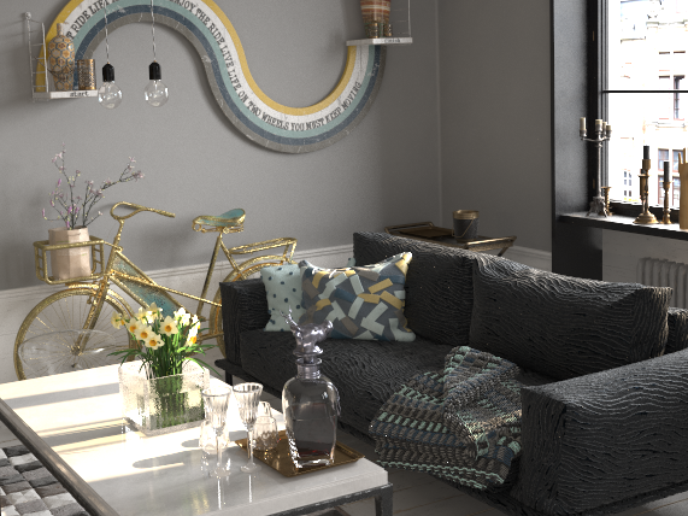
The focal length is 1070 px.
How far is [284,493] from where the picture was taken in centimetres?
270

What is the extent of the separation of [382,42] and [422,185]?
95cm

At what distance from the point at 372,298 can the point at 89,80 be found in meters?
1.63

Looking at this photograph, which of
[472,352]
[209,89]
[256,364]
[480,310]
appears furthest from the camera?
[209,89]

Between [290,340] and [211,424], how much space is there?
6.13ft

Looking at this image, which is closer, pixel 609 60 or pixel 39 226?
pixel 39 226

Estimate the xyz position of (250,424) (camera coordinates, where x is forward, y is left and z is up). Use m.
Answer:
(2.83, 0.25, -0.44)

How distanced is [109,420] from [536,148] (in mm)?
2986

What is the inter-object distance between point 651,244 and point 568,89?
33.7 inches

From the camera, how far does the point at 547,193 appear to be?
547cm

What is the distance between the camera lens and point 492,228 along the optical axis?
5.87 metres

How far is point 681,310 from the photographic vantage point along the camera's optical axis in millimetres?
3801

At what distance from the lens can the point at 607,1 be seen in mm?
5312

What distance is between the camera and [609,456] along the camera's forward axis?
323 centimetres

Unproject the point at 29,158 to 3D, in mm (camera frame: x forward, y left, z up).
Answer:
(4917, 1479, 467)

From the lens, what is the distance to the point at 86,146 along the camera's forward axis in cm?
506

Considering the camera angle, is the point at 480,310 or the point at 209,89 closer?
the point at 480,310

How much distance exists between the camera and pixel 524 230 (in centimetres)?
565

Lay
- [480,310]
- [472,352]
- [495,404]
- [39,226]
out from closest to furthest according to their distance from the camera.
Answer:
[495,404] → [472,352] → [480,310] → [39,226]

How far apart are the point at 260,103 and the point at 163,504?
317cm

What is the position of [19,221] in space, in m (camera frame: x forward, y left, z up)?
(4.93, 1.53, 0.17)

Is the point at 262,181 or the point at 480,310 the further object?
the point at 262,181

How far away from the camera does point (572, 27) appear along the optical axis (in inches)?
208
